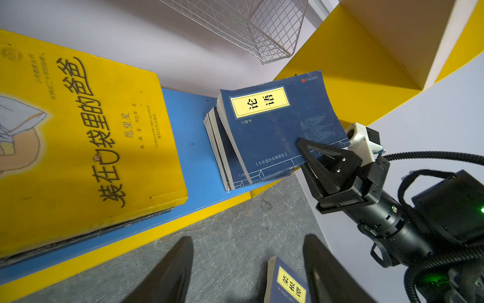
Give the depth of the navy book at (275, 123) relative to the camera. Report lengths in mm. Return JSON. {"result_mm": 239}
Measure the sideways offset of the navy book at (275, 123) from the jaws. Report lengths in mm. Return JSON. Positive means right. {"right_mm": 45}
